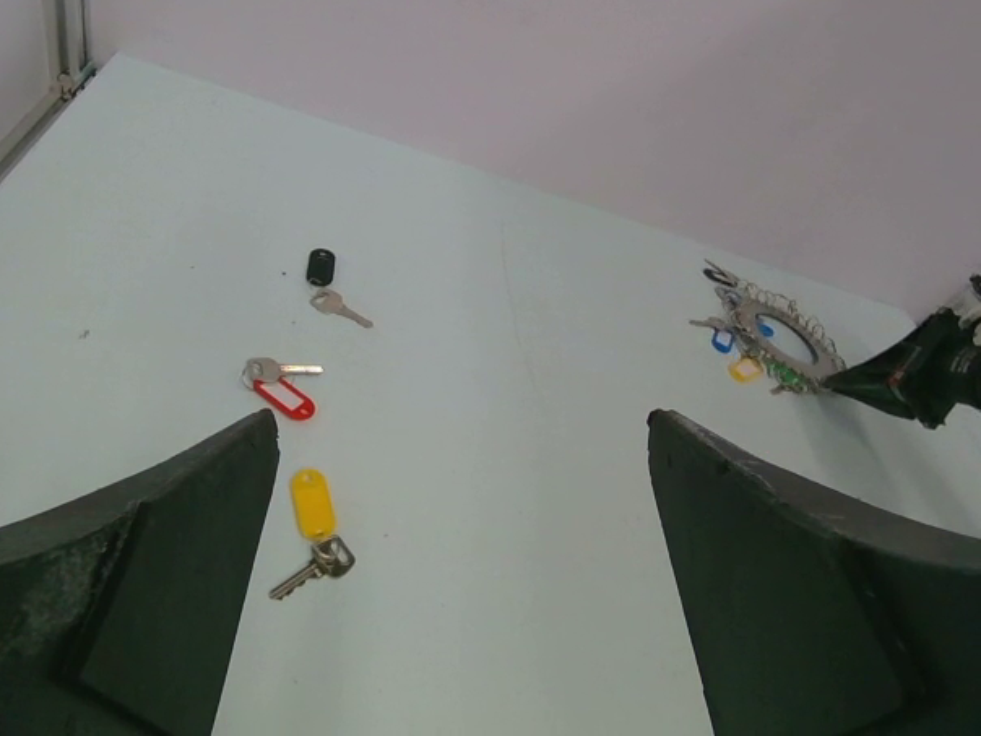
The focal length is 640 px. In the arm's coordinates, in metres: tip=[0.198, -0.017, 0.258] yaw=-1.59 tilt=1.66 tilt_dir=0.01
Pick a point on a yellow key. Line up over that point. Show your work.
Yellow key: at (315, 512)
Going straight down, the gripper lands at: (290, 719)
Offset right in the picture ≈ -0.006 m, after correcting for the viewing angle (in raw pixels, the point is right of the landing spot)
Offset up in the picture ≈ 0.115 m
Picture right, in the arm's axes = (cos(yaw), sin(yaw)) = (cos(-1.59), sin(-1.59)) = (-0.019, -1.000)
Picture up, in the arm's axes = (-sin(yaw), cos(yaw)) = (1.000, -0.019)
Move = offset right × picture right + offset up × picture up = -0.006 × (-0.019, -1.000) + 0.115 × (1.000, -0.019) = (0.115, 0.004) m
New position = tip + move = (0.198, -0.017) + (0.115, 0.004) = (0.313, -0.013) m
Distance to move = √(0.115² + 0.004²) = 0.115 m
Lined up to begin with (within 0.02 m)? 0.115 ≥ 0.02, so no
